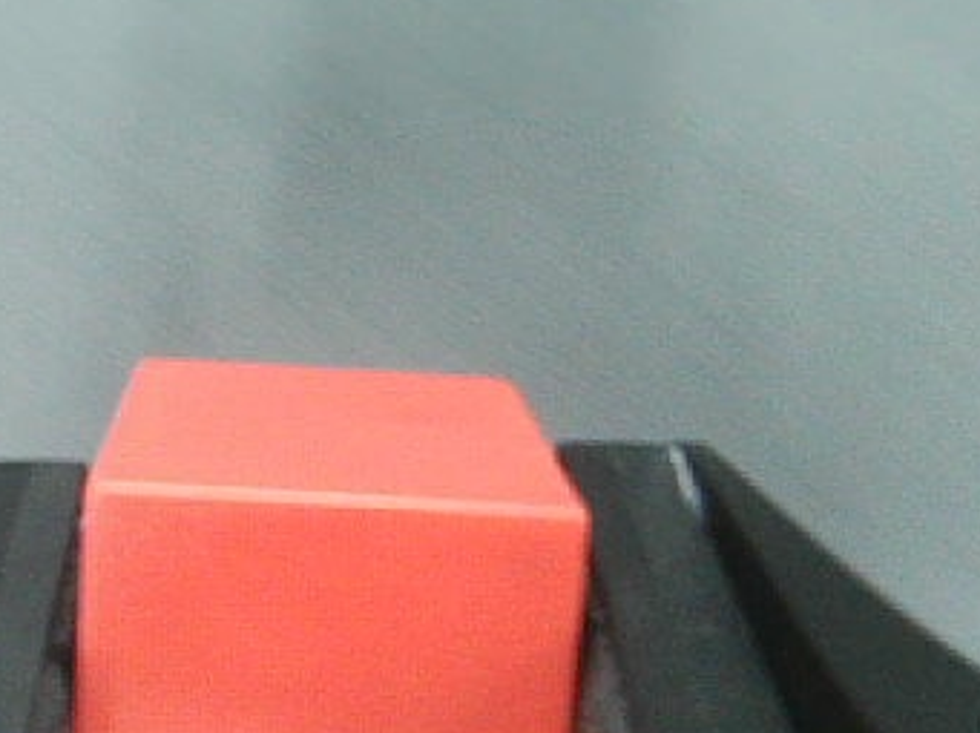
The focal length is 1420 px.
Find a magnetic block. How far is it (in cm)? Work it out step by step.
Position in the image: (334, 561)
Edges: (78, 627), (574, 649)
Size in the image = √((574 − 78)² + (649 − 627)²) = 496 px
Real size ≈ 3.5 cm
Distance = focal length × real size ÷ size in the image = 1420 × 3.5 ÷ 496 = 10.0 cm
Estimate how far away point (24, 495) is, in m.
0.10
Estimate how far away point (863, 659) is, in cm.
8.4
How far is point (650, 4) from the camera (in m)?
0.24
